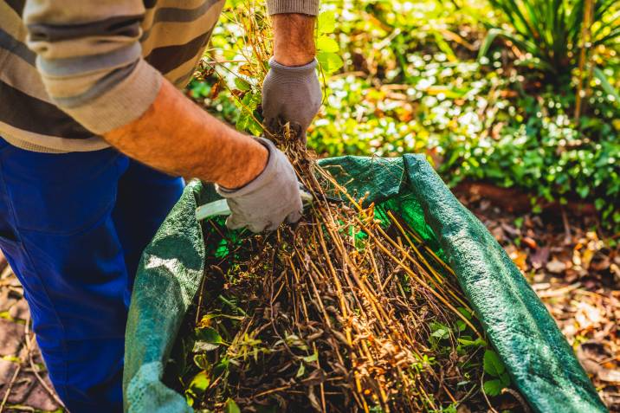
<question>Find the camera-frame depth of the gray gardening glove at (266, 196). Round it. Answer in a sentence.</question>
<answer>The camera is 0.91 meters from the gray gardening glove at (266, 196).</answer>
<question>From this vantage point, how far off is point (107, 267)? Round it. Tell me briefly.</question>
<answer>About 1.07 meters from the camera.</answer>
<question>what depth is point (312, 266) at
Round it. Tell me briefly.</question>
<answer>Approximately 0.94 meters.</answer>
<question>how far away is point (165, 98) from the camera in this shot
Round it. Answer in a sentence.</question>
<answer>It's about 0.78 meters away.</answer>
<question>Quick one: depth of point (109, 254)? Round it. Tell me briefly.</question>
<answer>Depth: 1.07 meters.</answer>
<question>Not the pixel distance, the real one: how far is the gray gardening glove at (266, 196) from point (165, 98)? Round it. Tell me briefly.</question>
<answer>0.19 meters</answer>
